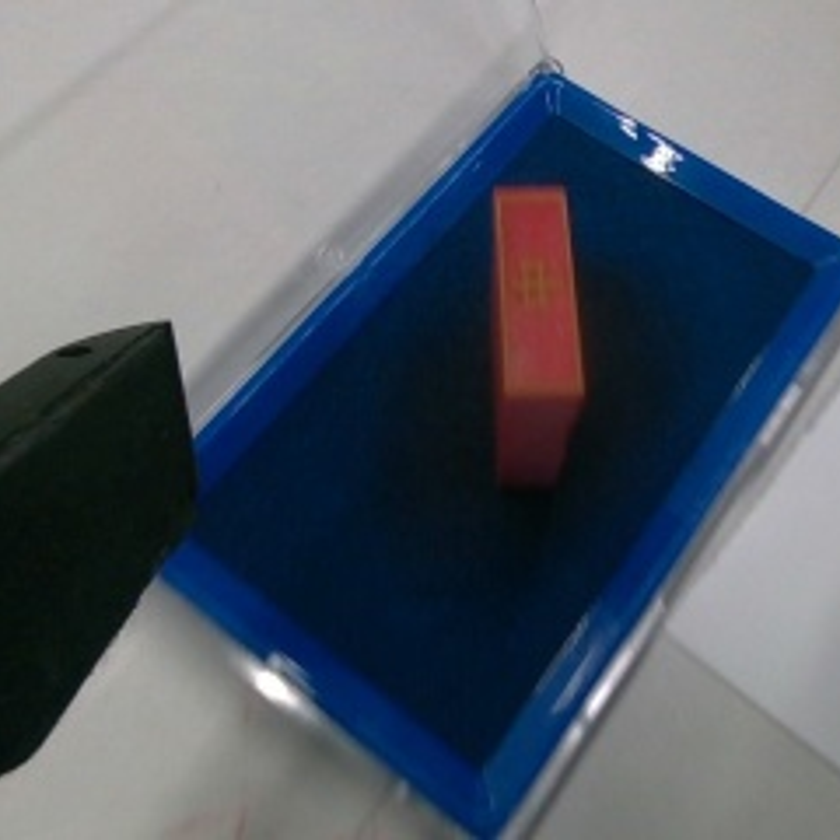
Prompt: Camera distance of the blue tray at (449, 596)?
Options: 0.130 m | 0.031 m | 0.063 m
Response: 0.130 m

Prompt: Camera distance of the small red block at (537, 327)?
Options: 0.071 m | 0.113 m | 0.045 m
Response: 0.113 m

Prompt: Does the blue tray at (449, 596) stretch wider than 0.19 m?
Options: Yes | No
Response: No

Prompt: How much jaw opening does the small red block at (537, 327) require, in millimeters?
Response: 12 mm

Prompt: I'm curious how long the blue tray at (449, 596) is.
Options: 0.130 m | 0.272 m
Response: 0.130 m

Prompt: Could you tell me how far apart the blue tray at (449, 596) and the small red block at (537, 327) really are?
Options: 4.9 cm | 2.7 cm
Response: 4.9 cm

